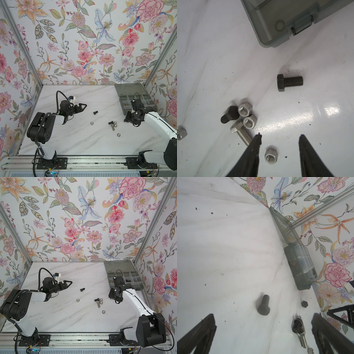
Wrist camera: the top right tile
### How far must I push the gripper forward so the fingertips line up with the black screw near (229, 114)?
7.6 centimetres.

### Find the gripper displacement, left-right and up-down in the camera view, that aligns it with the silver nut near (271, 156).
Left 1.4 centimetres; down 12.5 centimetres.

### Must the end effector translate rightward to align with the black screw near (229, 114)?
No.

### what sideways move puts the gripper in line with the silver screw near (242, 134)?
Left 6.9 centimetres.

